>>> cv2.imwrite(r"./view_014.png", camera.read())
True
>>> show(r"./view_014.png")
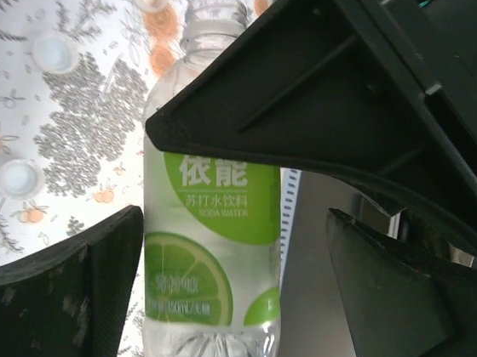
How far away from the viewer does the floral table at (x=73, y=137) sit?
about 272 millimeters
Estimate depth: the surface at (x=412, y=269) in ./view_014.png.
about 79 millimeters
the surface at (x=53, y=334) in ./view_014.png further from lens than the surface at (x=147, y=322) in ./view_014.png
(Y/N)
N
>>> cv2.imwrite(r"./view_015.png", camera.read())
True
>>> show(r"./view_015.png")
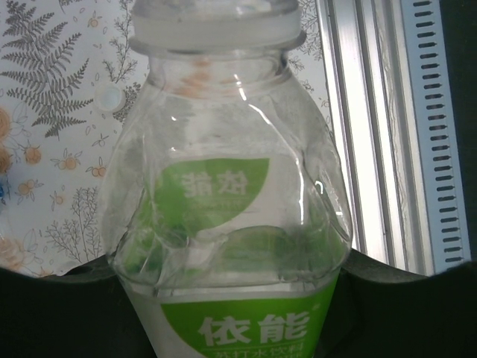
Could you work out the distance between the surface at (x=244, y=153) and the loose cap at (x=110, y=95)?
about 160 millimeters
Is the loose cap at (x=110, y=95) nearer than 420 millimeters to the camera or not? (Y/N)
Y
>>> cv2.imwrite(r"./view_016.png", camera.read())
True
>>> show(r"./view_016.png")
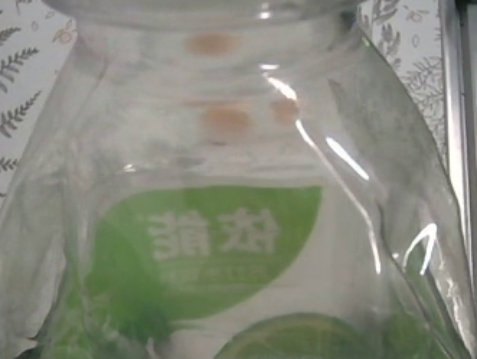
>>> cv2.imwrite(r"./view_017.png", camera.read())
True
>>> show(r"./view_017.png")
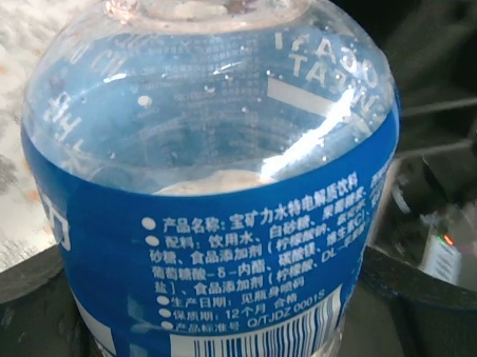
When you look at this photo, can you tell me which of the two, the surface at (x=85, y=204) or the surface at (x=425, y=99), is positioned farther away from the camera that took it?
the surface at (x=425, y=99)
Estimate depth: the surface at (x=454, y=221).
about 616 millimeters
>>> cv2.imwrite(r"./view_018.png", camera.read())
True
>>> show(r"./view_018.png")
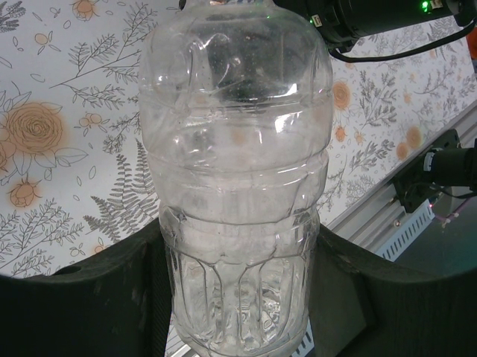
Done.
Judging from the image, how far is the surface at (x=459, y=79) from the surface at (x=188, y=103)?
about 678 millimeters
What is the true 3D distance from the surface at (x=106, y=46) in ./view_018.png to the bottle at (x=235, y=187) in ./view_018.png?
about 254 millimeters
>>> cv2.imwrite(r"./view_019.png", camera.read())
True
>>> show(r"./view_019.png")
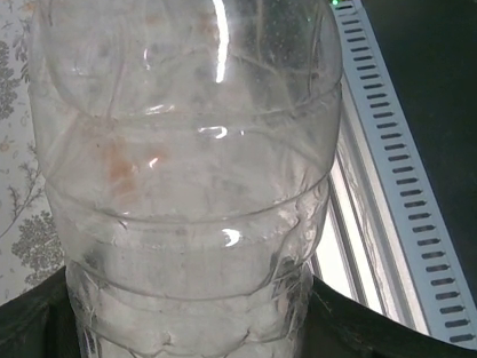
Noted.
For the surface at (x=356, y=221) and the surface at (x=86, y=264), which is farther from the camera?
the surface at (x=356, y=221)
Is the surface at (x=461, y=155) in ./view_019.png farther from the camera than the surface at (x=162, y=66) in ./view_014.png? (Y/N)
Y
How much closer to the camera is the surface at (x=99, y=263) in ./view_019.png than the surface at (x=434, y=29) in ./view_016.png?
286 millimeters
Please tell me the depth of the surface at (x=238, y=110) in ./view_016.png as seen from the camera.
about 334 millimeters
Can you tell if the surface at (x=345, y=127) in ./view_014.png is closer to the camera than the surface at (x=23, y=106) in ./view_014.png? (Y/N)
Y
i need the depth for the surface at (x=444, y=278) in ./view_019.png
about 371 millimeters
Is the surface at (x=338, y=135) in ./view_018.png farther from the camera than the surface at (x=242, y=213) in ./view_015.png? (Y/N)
Y
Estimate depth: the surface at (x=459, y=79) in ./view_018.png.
about 564 millimeters
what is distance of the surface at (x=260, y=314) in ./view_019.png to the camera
about 92 millimeters
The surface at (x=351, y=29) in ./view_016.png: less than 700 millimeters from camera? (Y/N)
Y
